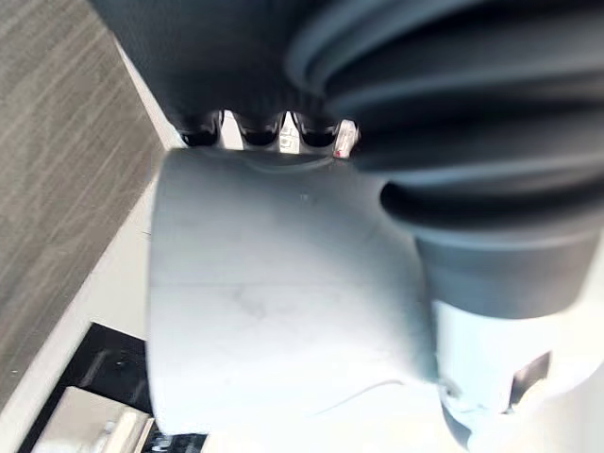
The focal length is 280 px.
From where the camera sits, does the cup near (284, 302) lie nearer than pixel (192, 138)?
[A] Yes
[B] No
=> A
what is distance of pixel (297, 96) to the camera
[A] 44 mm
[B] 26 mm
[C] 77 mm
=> C
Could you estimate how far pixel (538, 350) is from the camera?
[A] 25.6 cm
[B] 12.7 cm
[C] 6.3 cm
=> C
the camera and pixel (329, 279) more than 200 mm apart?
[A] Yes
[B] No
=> B
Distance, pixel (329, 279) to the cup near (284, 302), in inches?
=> 0.6 in
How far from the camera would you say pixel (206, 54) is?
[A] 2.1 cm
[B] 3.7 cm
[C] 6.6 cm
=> C
